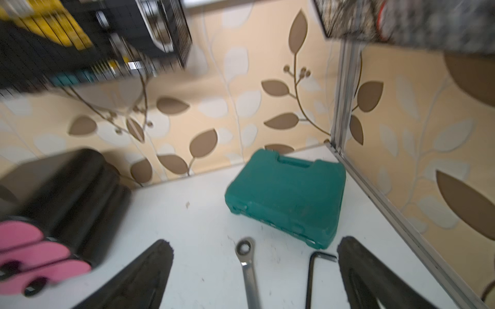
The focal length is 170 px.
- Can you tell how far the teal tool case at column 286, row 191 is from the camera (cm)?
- Measured from the camera, the teal tool case is 37.5cm away.
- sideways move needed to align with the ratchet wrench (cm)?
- The TCP must translate sideways to align with the ratchet wrench, by 1.3cm to the left.
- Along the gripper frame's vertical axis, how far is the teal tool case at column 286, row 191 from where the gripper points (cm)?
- The TCP, moving up or down in the tool frame to center on the teal tool case at column 286, row 191, needs to go 15.1cm down.
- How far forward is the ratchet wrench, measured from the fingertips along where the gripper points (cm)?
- Depth-wise, along the approach, the ratchet wrench lies in front of the fingers by 17.4cm.
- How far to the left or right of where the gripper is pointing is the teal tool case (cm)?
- Centering the tool tip on the teal tool case calls for a sideways translation of 7.5cm to the right.
